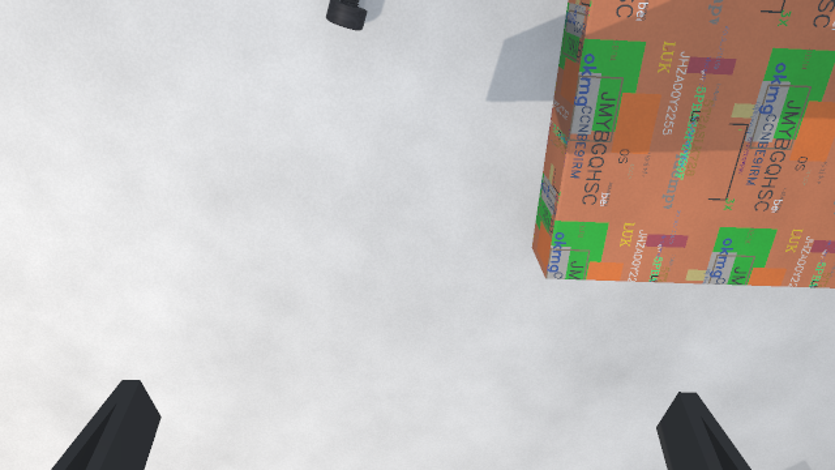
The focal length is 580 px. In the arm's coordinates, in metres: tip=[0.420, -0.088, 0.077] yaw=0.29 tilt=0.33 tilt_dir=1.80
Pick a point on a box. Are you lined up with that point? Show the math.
Box: at (692, 144)
Going straight down, the gripper lands at: (408, 207)
Offset right in the image ≈ 0.083 m
Offset up in the image ≈ 0.031 m
Image right, in the arm's axes = (cos(yaw), sin(yaw)) = (cos(0.29), sin(0.29)) = (0.958, 0.286)
Image up, in the arm's axes = (-sin(yaw), cos(yaw)) = (-0.286, 0.958)
Move = offset right × image right + offset up × image up = 0.083 × (0.958, 0.286) + 0.031 × (-0.286, 0.958) = (0.071, 0.053) m
New position = tip + move = (0.420, -0.088) + (0.071, 0.053) = (0.491, -0.035) m
Length of the move = √(0.071² + 0.053²) = 0.089 m
Lined up (within 0.02 m)? 0.089 ≥ 0.02, so no
